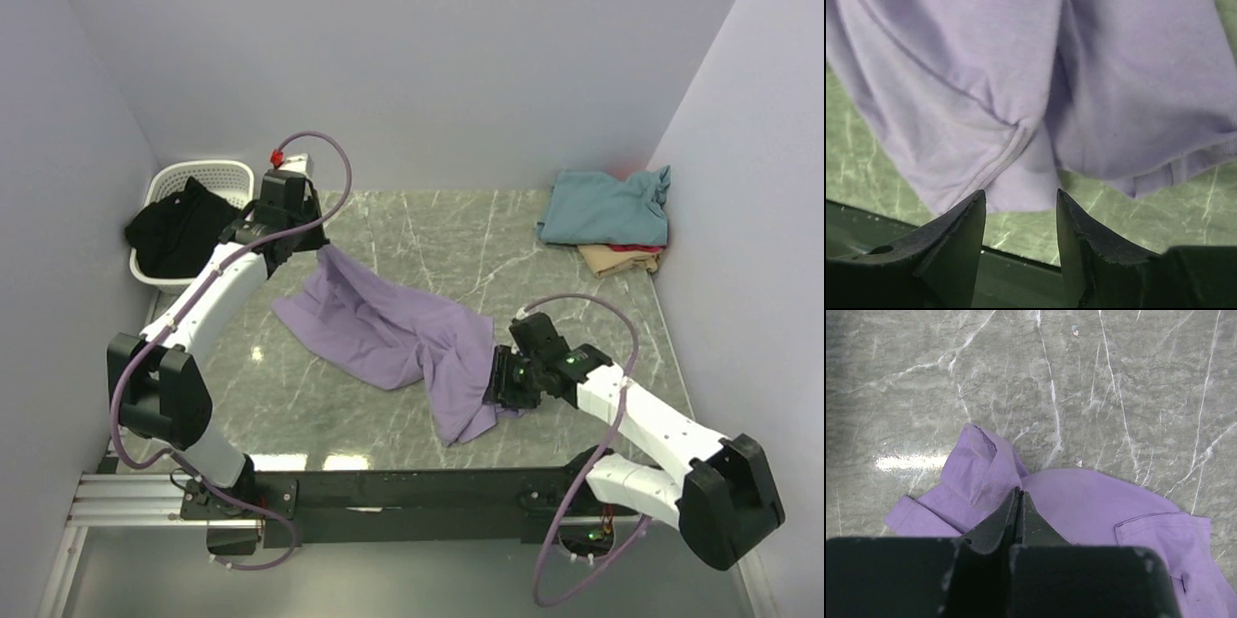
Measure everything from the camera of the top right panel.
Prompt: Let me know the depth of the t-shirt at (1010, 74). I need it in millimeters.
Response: 138 millimeters.

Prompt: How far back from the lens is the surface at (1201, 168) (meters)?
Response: 0.15 meters.

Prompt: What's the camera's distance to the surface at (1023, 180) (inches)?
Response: 7 inches.

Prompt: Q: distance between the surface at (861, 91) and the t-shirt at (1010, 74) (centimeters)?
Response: 10 centimeters.

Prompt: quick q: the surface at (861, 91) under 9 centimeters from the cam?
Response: No.

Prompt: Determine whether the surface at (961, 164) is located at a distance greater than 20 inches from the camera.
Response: No.

